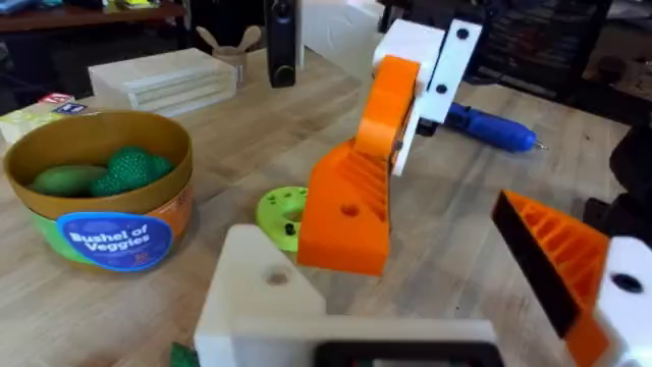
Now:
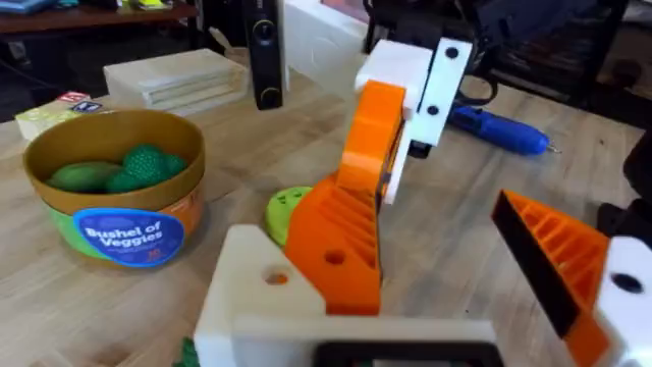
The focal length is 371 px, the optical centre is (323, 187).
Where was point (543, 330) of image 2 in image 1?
[532, 328]
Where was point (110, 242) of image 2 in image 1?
[95, 246]
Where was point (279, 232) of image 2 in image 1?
[271, 234]
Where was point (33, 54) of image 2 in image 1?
[16, 55]
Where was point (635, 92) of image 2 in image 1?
[619, 88]
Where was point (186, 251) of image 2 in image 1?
[174, 254]
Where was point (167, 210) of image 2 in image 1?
[154, 213]
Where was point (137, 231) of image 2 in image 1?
[123, 235]
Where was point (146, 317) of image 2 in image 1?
[133, 322]
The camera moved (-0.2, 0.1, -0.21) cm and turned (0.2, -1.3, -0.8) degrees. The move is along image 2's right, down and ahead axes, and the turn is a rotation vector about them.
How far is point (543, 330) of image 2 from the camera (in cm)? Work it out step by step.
Same point in image 1: (532, 328)
Lens distortion: small
Without the rotation = (532, 328) rotated by (-0.2, 1.3, 0.8) degrees = (541, 334)
Shift in y = 334 - 330 = 4 px, too small to triangulate
Estimated depth ~ 34.2 cm
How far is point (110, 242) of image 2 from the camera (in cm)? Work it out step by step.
Same point in image 1: (95, 246)
Lens distortion: small
Without the rotation = (95, 246) rotated by (-0.2, 1.3, 0.8) degrees = (106, 243)
Shift in x = 106 - 110 = -4 px, too small to triangulate
Estimated depth ~ 29.9 cm
